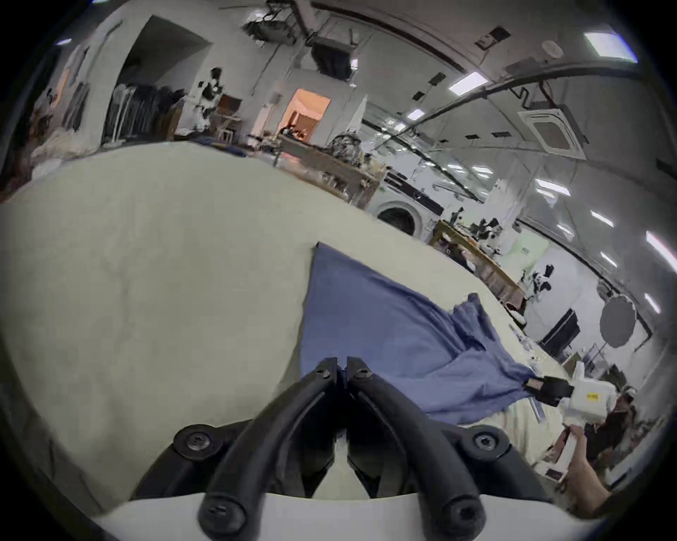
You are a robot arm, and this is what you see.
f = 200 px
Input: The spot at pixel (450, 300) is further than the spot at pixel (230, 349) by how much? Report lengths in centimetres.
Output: 40.7
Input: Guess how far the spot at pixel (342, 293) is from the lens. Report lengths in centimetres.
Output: 31.8
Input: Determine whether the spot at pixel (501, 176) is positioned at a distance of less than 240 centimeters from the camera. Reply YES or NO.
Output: NO
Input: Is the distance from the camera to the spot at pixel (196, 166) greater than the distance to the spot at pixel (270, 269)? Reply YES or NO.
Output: YES
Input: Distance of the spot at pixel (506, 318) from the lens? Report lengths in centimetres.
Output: 82.8
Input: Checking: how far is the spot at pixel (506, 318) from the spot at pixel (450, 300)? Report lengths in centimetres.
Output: 63.8
